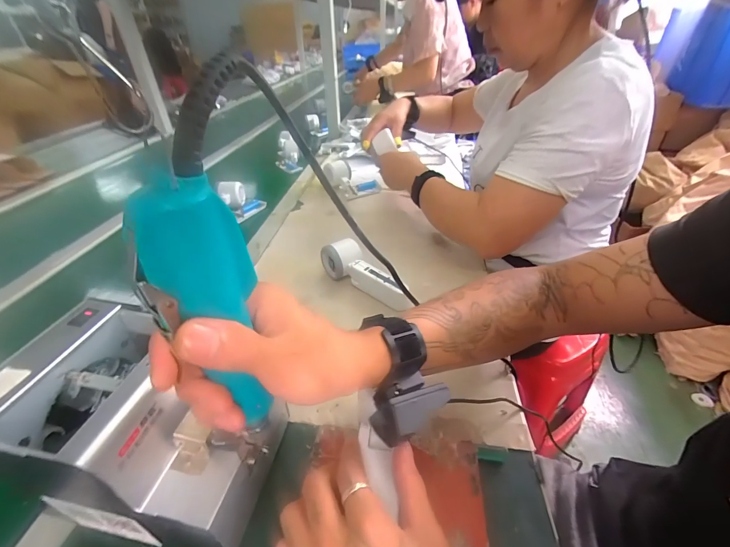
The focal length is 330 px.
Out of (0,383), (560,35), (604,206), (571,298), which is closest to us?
(0,383)

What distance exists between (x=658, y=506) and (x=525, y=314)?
0.859 ft

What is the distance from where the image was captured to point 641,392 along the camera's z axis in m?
1.128

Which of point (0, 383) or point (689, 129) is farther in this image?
point (689, 129)

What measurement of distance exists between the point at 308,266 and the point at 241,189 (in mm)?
318

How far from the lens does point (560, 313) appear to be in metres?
0.330

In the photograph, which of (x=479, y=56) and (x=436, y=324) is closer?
(x=436, y=324)

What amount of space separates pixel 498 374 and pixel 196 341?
36.0 cm

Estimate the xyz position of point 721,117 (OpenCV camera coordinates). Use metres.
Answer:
(1.636, -0.715, 1.518)

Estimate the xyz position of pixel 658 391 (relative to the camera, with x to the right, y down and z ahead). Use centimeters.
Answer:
(99.7, 40.0, 112.2)

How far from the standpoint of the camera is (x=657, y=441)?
1.024 m

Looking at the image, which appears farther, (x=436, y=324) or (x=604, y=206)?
(x=604, y=206)

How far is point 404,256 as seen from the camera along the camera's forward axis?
602 mm

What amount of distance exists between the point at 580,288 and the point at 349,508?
262 millimetres

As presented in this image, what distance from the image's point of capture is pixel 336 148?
3.462ft

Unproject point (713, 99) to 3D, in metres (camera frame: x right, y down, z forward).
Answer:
(1.573, -0.787, 1.491)

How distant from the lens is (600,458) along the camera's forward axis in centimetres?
98.8

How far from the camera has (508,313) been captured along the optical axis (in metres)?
0.311

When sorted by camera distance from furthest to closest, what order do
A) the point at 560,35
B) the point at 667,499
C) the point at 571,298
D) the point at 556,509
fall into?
the point at 560,35, the point at 556,509, the point at 667,499, the point at 571,298

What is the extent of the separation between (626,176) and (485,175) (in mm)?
208

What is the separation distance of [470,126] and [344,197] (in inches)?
15.18

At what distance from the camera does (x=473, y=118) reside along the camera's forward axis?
831 millimetres

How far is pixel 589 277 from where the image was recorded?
11.50 inches
